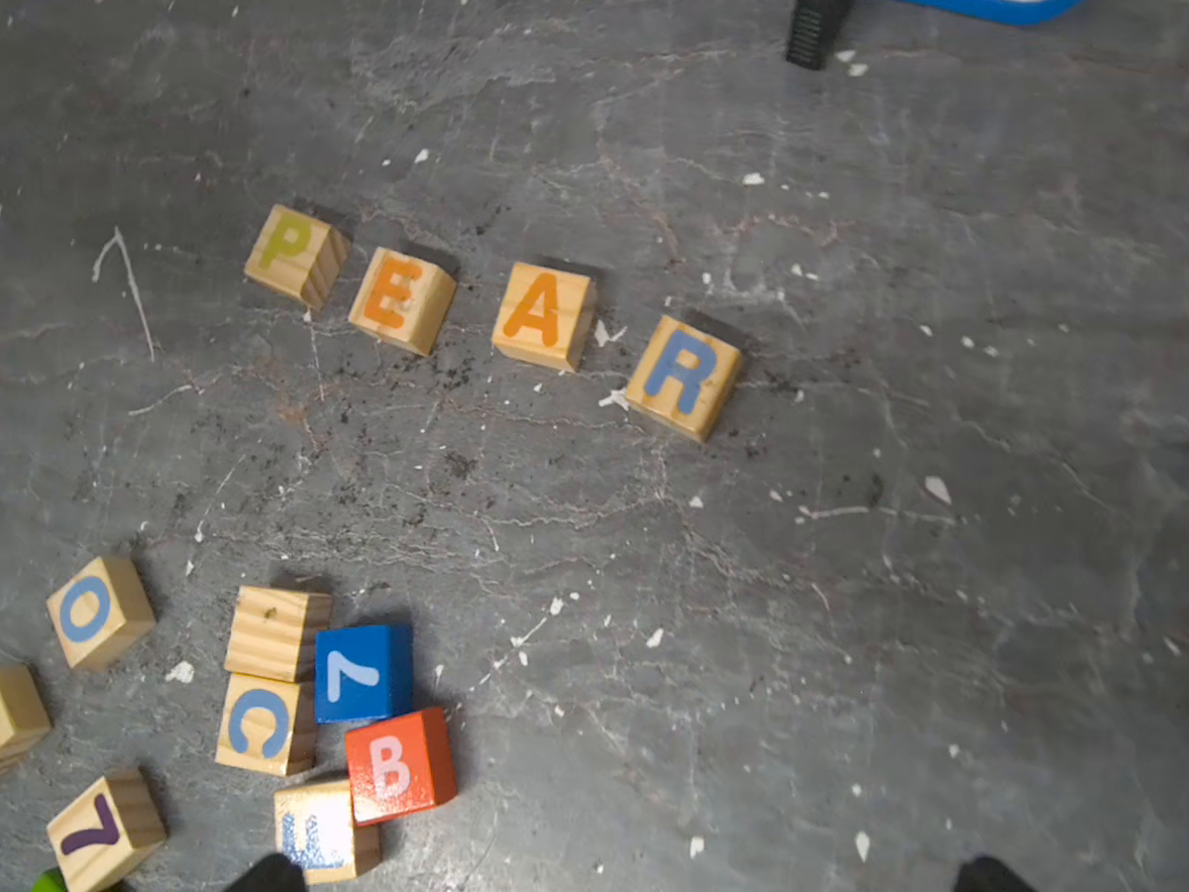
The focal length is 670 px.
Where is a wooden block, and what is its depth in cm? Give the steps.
Position in the image: (103, 613)
Opposite edges: (56, 630), (144, 595)
Apparent span = sqrt((144 - 56)^2 + (630 - 595)^2) = 95 px
Physical span: about 3.5 cm
Depth = focal length * physical span / apparent span = 670 * 3.5 / 95 = 24.7 cm
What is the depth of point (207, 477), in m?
0.273
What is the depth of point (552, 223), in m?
0.257
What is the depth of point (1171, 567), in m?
0.195
